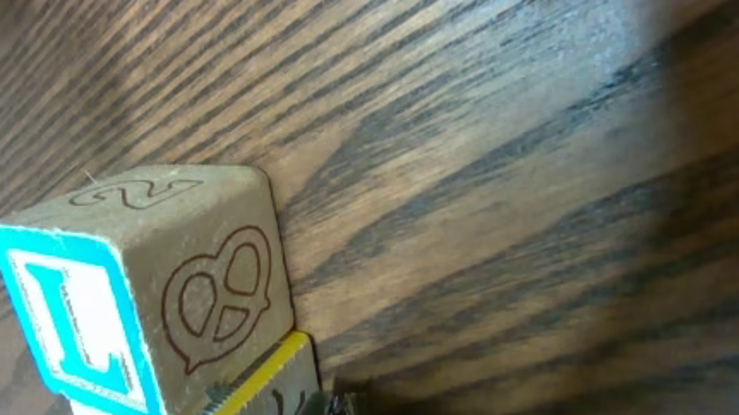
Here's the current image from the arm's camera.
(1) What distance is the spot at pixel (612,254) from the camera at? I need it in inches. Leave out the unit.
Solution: 2.7
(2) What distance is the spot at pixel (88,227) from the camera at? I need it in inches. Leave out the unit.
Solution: 2.7
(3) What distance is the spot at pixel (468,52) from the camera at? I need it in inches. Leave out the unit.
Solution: 2.7
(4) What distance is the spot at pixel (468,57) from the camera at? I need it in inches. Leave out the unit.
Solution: 2.7
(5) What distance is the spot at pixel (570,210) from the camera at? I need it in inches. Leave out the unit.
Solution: 2.7
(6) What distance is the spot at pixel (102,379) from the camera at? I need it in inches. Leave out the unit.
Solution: 3.0
